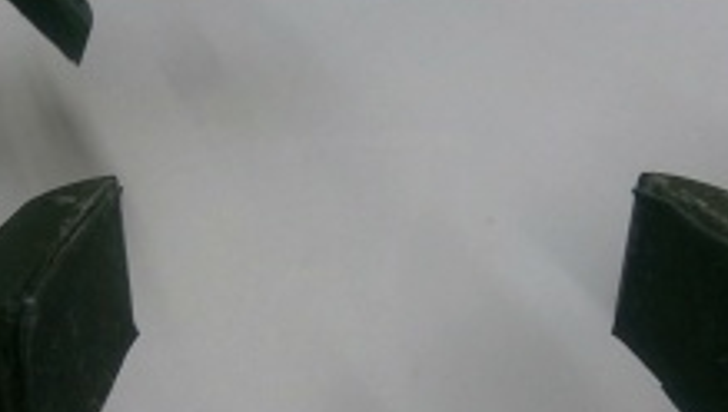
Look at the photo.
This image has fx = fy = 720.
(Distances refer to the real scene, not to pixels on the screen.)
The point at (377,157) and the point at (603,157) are 8.2 cm apart.
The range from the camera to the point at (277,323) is 23.8 cm.
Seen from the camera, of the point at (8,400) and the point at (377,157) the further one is the point at (377,157).
